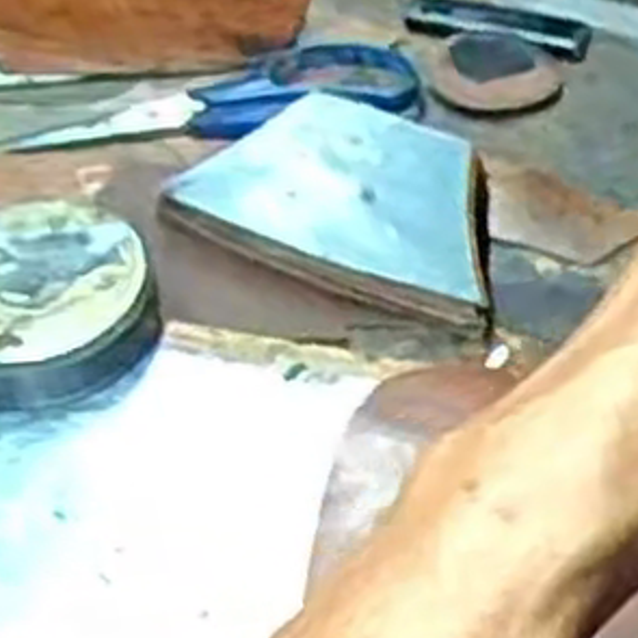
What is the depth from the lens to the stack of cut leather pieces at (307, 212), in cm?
57.7
